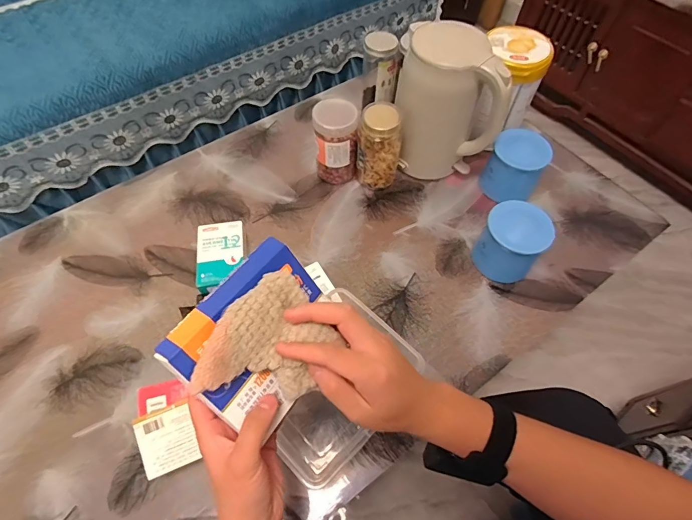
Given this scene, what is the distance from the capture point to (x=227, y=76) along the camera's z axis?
1.237m

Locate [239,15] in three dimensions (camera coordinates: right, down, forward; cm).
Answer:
(-32.1, -74.1, 120.3)

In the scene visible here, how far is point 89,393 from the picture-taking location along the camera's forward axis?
583 mm

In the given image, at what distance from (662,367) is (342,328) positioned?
3.812ft

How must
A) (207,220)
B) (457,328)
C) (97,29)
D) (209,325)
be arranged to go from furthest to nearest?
(97,29) → (207,220) → (457,328) → (209,325)

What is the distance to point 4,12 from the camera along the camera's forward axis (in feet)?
3.857

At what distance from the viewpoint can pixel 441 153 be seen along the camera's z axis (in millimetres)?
749

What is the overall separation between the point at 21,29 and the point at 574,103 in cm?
178.9

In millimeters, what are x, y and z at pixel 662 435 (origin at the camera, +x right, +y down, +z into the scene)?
(545, 303, 685)

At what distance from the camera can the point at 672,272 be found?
1276 mm

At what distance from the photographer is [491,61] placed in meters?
0.605

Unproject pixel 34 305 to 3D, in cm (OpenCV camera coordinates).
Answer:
(-51.0, 7.4, 65.1)

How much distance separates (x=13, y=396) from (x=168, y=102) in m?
0.904

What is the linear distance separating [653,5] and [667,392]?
1040 mm

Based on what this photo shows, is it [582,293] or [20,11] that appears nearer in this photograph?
[582,293]

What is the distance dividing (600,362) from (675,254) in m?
0.532

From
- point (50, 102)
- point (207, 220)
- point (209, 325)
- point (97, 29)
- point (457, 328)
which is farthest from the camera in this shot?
point (97, 29)

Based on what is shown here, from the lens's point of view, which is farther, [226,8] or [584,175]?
[226,8]

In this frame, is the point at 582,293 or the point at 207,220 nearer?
the point at 582,293

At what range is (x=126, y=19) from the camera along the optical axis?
3.788 ft

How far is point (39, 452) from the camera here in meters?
0.541

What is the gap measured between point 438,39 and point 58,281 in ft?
2.449

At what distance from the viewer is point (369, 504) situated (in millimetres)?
900
